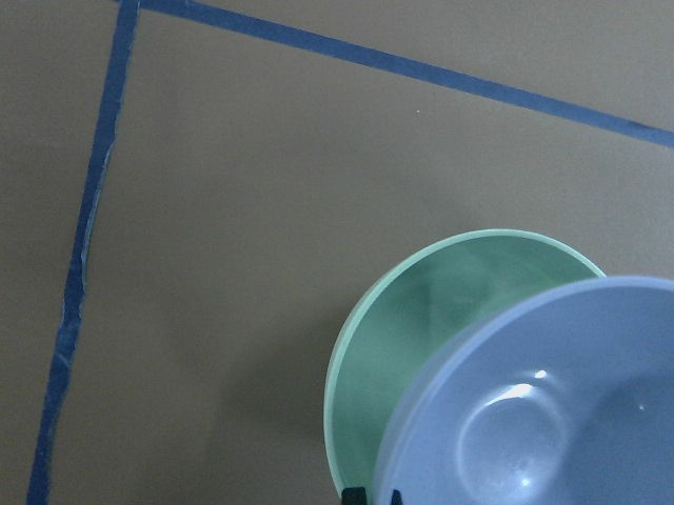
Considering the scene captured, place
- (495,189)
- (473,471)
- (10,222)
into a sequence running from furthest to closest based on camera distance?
(495,189) → (10,222) → (473,471)

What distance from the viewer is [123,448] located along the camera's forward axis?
237mm

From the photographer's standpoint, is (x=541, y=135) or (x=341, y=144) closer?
(x=341, y=144)

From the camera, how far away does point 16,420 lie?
22.7 cm

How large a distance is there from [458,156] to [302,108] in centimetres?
9.1

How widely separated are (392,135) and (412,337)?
10.9cm

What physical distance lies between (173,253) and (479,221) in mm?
167

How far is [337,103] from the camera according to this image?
0.854 feet

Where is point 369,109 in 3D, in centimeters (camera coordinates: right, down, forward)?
(1.7, -7.8, 26.4)

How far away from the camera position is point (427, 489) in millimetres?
192

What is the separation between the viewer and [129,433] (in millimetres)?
237

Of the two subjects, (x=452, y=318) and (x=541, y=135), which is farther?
(x=541, y=135)

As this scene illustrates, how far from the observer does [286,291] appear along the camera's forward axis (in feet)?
0.83

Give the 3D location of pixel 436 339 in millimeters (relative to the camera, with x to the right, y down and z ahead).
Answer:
(52, 44, 255)

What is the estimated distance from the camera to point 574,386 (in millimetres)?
203

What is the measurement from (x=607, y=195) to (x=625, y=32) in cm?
10.2

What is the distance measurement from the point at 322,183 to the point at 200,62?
86 mm

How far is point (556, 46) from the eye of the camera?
289 mm

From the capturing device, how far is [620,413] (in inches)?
7.89

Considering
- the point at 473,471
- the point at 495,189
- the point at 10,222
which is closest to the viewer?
the point at 473,471

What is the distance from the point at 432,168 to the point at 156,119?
0.15 m

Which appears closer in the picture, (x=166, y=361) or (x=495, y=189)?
(x=166, y=361)

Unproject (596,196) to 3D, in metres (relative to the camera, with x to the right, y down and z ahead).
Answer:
(0.156, -0.035, 0.294)
